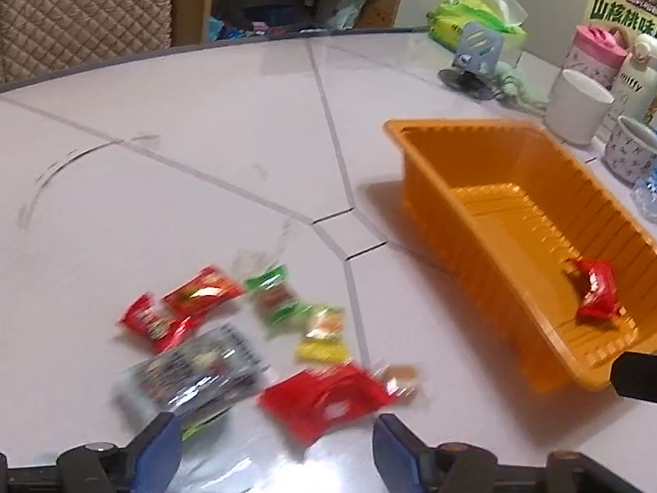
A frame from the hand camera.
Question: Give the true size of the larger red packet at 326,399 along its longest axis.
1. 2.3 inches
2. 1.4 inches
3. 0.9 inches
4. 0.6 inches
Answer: 1

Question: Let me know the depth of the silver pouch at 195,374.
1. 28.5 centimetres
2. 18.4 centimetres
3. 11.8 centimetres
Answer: 1

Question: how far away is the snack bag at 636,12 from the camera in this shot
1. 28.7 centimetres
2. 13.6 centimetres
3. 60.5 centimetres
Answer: 3

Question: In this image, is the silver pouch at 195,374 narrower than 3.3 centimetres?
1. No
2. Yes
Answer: 1

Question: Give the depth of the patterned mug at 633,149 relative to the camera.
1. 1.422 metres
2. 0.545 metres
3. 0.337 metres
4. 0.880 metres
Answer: 2

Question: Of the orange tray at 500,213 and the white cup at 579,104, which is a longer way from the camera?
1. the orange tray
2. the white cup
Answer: 2

